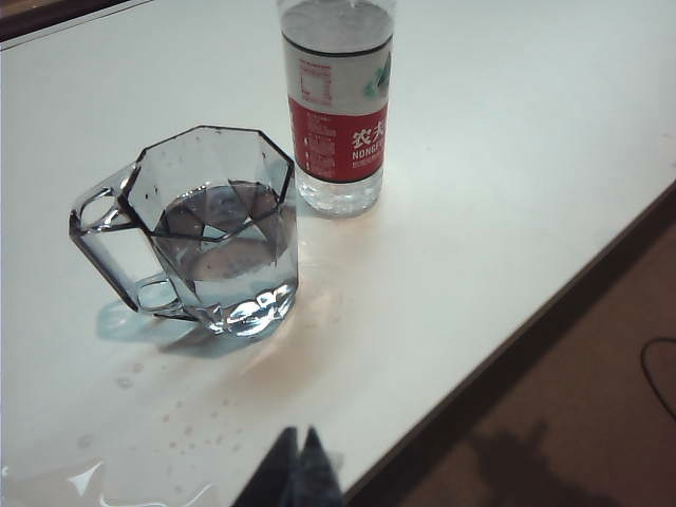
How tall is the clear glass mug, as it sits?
Its top is 102 millimetres up.

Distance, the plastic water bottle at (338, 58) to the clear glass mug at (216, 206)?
roughly 108 millimetres

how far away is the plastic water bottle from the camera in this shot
It's roughly 267 millimetres from the lens.

